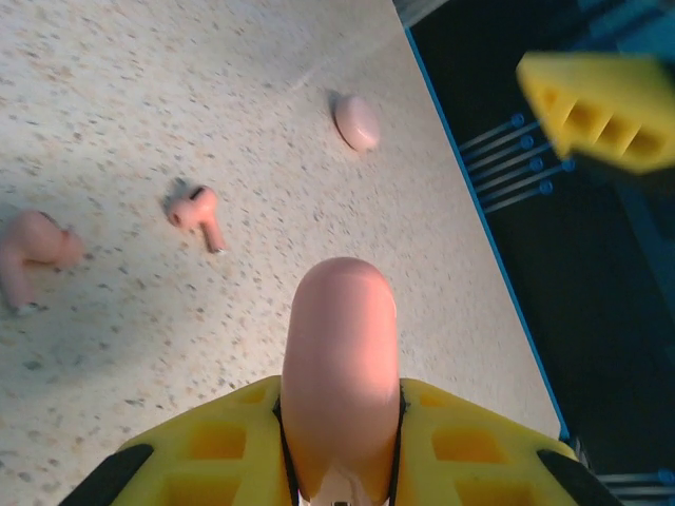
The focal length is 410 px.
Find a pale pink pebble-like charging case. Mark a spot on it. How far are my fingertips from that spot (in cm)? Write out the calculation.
Where the fingertips would meet: at (343, 403), depth: about 9.3 cm
Pale pink pebble-like charging case: at (358, 123), depth: about 32.8 cm
Forward = object depth - fingertip depth = 32.8 - 9.3 = 23.5 cm
Right of the fingertips: about 1.5 cm
Down from the fingertips: about -13.7 cm
Total distance = sqrt(forward^2 + right^2 + down^2) = sqrt(23.5^2 + 1.5^2 + (-13.7)^2) = 27.2 cm
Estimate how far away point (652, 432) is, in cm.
55.4
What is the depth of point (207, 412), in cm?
7.5
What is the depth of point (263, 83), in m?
0.274
